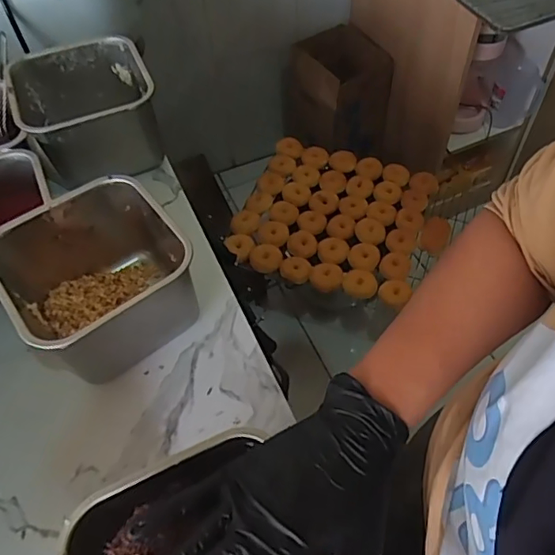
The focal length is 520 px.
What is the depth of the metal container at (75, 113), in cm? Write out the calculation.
Endpoints: (12, 118), (154, 86)
Actual size ≈ 16.7 cm
Apparent size = sqrt((154 - 12)^2 + (118 - 86)^2) = 146 px
Depth = focal length * actual size / apparent size = 520 * 16.7 / 146 = 59.5 cm
